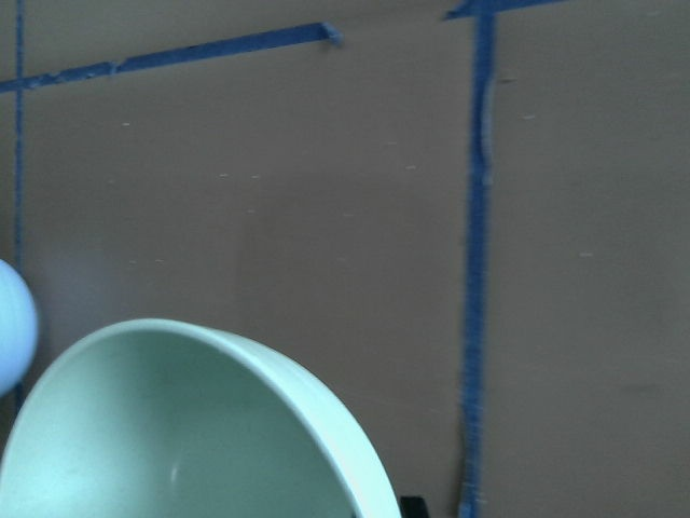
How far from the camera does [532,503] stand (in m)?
0.229

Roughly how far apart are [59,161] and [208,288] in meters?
0.185

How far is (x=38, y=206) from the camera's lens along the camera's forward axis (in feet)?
1.361

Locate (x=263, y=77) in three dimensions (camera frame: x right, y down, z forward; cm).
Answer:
(-5.0, -10.8, 29.9)

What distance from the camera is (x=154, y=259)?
0.349 metres

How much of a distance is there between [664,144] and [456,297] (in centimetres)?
10.9

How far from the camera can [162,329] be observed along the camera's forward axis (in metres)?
0.157

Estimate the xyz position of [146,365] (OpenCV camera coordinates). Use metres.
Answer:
(-0.067, 0.036, 0.167)

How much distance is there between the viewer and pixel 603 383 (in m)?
0.215

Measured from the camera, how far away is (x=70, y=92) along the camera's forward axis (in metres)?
0.389

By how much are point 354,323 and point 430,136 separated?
106 mm

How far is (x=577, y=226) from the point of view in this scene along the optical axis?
218 mm

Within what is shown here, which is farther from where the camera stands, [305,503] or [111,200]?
[111,200]

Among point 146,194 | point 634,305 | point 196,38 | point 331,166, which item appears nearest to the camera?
point 634,305

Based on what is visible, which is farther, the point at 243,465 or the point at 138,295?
the point at 138,295

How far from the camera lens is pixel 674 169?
0.200 meters

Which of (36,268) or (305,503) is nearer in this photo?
(305,503)

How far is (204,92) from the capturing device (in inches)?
12.67

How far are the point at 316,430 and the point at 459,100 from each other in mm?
176

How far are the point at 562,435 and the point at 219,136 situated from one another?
0.834 feet

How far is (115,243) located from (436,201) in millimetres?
246

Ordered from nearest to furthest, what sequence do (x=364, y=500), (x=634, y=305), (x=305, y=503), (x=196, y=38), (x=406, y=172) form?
1. (x=364, y=500)
2. (x=305, y=503)
3. (x=634, y=305)
4. (x=406, y=172)
5. (x=196, y=38)

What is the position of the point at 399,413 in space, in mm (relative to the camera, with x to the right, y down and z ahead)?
(28, 82, 262)
